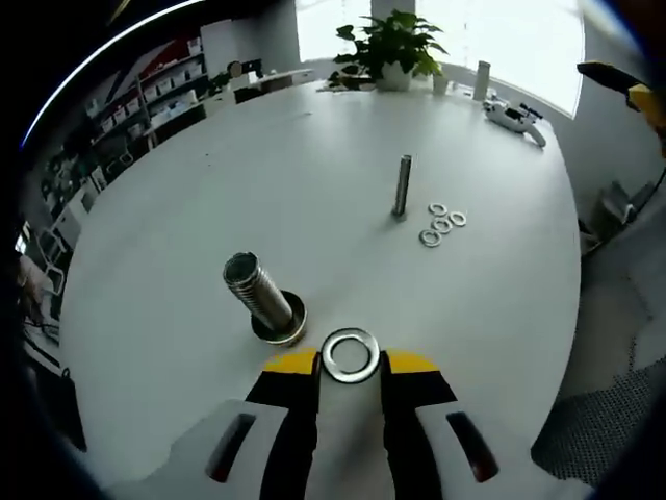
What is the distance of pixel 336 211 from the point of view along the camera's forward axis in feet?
0.676

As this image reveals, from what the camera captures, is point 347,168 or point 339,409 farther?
point 347,168

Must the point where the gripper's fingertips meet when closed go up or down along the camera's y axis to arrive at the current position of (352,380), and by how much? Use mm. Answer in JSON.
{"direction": "down", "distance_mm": 23}

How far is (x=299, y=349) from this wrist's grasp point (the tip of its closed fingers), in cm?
3.0

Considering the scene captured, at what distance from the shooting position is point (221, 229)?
201mm

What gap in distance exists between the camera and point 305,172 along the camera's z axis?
0.256 m

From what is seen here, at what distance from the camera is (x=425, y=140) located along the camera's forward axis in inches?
12.52

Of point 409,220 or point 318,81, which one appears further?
point 318,81

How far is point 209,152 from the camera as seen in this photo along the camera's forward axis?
1.164 ft

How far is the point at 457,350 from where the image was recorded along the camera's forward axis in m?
0.121

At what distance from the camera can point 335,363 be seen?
0.402 feet

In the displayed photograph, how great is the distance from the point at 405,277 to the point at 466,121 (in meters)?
0.519

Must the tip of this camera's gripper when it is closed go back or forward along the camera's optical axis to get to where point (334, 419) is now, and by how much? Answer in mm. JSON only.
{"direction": "back", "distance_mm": 25}

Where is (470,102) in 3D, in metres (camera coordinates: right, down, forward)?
(0.510, -0.628, 0.647)

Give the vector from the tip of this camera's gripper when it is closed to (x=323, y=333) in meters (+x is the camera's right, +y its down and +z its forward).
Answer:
(-0.013, 0.001, 0.010)

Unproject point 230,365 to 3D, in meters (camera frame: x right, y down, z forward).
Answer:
(-0.079, 0.075, 0.119)

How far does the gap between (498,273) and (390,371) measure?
0.136 m

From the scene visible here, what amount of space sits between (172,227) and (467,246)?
1.086 feet

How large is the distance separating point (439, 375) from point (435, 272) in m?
0.097

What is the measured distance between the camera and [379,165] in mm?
261

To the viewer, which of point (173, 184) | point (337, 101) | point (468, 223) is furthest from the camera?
point (337, 101)

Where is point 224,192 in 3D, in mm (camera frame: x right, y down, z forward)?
(-161, -80, 245)

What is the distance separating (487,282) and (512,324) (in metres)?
0.041

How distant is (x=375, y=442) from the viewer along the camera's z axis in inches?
3.52

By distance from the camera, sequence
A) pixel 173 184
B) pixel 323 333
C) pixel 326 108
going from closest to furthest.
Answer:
1. pixel 323 333
2. pixel 173 184
3. pixel 326 108

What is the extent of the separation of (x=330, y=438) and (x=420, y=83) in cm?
110.2

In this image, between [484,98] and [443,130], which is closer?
[443,130]
